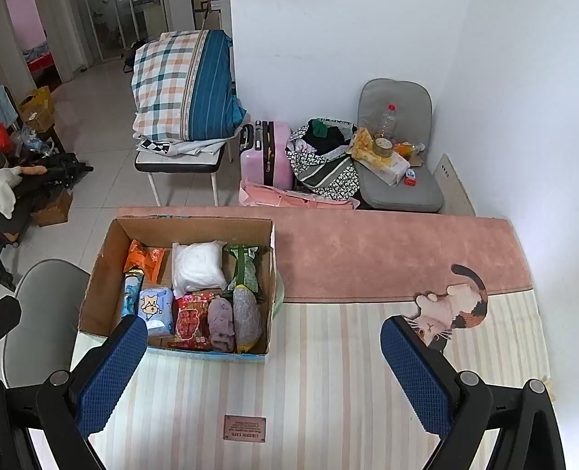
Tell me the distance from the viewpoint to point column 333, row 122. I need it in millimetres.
1242
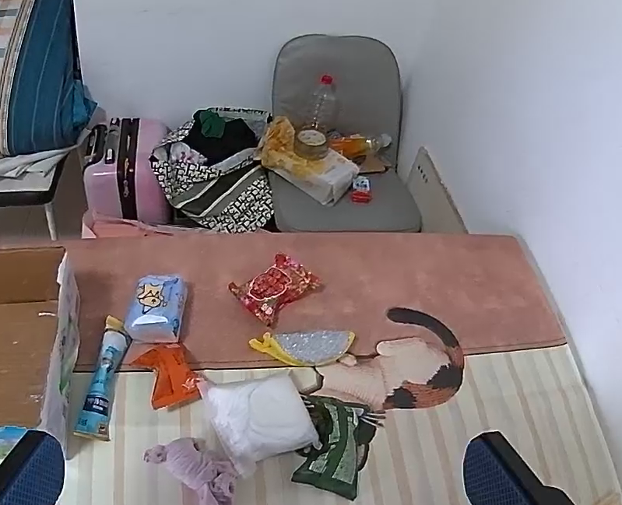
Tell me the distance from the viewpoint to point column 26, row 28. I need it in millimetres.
1064
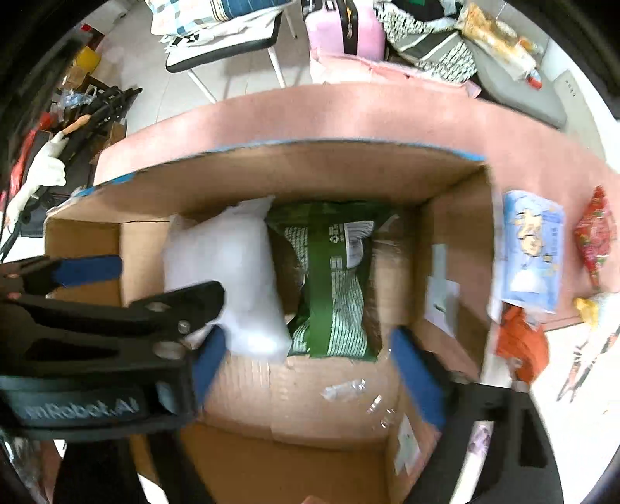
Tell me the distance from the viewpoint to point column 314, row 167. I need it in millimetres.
101
